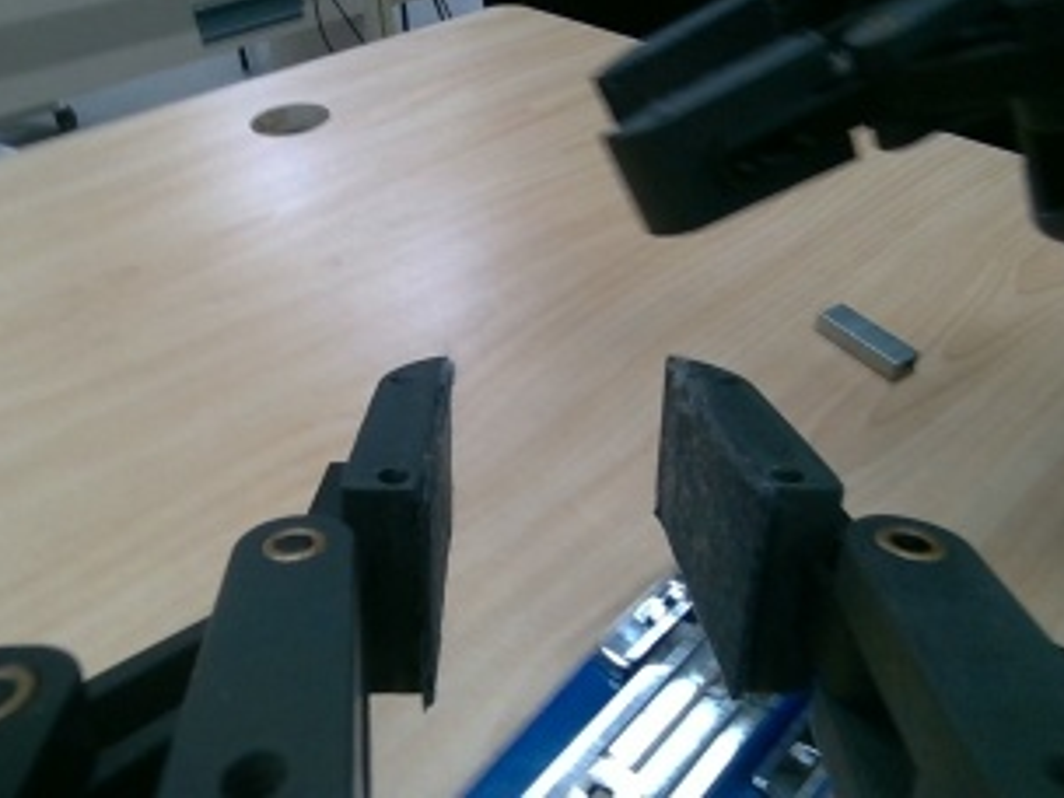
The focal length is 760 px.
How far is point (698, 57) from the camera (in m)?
0.168
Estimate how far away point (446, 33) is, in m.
0.579
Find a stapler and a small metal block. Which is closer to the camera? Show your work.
Stapler: pixel (656, 733), depth ≈ 16.9 cm
Small metal block: pixel (869, 341), depth ≈ 27.4 cm
Compare the depths: 16.9 < 27.4
Answer: stapler
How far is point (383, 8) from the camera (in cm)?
131.1
